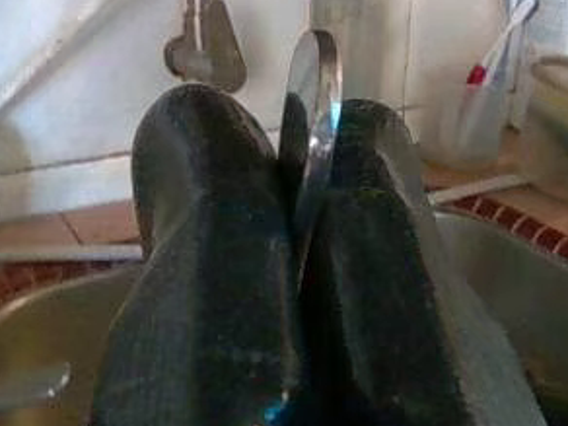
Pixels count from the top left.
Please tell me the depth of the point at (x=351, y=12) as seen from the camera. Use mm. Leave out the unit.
601
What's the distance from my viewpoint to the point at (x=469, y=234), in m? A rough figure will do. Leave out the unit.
0.64
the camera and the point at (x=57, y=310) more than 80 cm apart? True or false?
False.
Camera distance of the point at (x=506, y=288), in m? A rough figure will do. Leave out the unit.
0.62
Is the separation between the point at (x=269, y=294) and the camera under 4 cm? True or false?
False.
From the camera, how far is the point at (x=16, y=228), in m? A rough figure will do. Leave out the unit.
0.56
